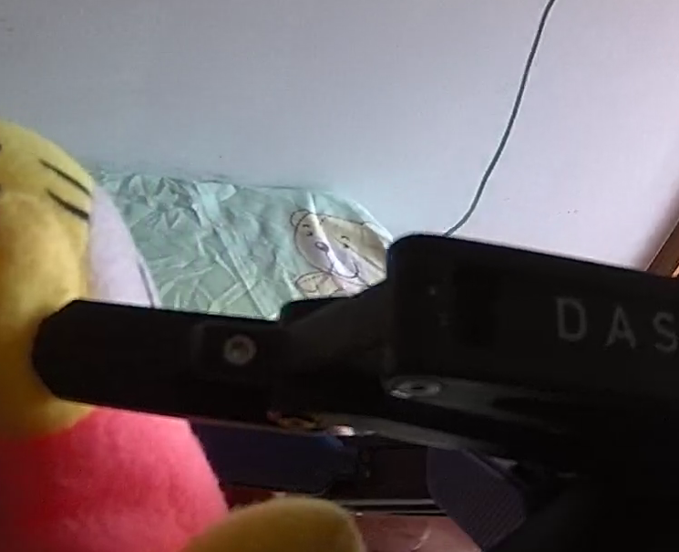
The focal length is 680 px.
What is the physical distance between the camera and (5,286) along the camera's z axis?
104 millimetres

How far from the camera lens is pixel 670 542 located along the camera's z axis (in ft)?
0.283

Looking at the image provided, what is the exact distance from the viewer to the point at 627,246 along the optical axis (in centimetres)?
142.7

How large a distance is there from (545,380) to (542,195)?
1154mm

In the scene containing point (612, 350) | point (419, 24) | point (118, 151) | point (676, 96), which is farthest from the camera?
point (676, 96)

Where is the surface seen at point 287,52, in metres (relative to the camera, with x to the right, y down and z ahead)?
(-0.056, -0.261, 0.765)

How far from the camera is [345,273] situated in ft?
2.554

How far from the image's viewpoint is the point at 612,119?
44.51 inches

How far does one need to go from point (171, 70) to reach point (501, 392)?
27.80 inches

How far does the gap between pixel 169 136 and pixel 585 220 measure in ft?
2.822

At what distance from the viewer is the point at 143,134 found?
29.28 inches

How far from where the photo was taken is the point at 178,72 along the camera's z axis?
2.345 ft

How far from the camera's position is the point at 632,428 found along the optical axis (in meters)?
0.082

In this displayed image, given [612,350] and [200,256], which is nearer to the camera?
[612,350]

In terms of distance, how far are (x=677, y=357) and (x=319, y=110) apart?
79.3cm

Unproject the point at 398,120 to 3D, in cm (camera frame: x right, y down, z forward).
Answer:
(8.4, -20.9, 90.7)

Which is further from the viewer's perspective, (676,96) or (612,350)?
(676,96)

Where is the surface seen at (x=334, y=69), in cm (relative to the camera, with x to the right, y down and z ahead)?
(-0.2, -25.2, 80.9)

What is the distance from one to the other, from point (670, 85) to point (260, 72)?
0.840 m

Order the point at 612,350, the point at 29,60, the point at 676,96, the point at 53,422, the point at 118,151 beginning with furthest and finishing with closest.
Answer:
the point at 676,96 > the point at 118,151 > the point at 29,60 > the point at 53,422 > the point at 612,350

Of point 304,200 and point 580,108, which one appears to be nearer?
point 304,200

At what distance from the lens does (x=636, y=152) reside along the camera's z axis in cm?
123.2

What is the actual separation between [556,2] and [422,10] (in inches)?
9.63
